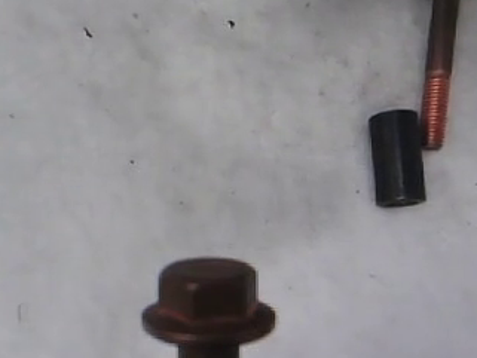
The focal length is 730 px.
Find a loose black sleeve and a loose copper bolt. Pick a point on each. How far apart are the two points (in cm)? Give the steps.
Loose black sleeve: at (396, 158), depth ≈ 26.4 cm
Loose copper bolt: at (437, 66), depth ≈ 27.9 cm
Offset in the image plane ≈ 4.1 cm
Depth offset = 27.9 − 26.4 = 1.5 cm
Distance = √(offset in the image plane² + depth offset²) = √(4.1² + 1.5²) = 4.4 cm
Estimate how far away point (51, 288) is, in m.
0.256
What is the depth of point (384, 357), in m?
0.268
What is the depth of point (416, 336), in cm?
27.1
